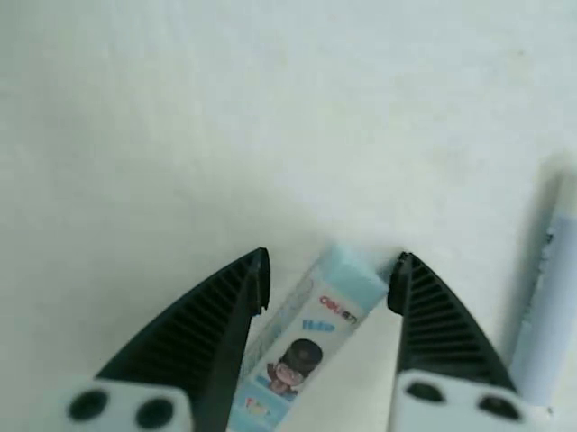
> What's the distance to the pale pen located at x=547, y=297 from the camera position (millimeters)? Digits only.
130
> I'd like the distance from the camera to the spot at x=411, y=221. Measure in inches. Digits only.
5.3
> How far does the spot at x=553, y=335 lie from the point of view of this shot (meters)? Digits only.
0.131
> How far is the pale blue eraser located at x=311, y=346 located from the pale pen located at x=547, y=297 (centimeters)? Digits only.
7.7
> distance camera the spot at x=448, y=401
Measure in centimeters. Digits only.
7.7
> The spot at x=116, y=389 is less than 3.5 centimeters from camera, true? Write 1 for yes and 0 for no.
0
